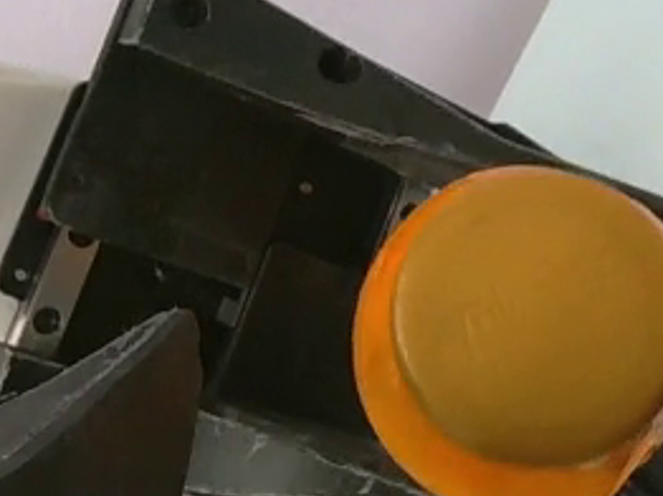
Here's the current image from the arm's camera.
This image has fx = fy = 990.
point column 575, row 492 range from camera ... 162 mm
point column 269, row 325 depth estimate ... 233 mm
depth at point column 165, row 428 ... 136 mm
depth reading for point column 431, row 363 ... 124 mm
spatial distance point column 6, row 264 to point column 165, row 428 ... 94 mm
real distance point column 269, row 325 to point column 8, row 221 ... 61 mm
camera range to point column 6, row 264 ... 215 mm
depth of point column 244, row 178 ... 225 mm
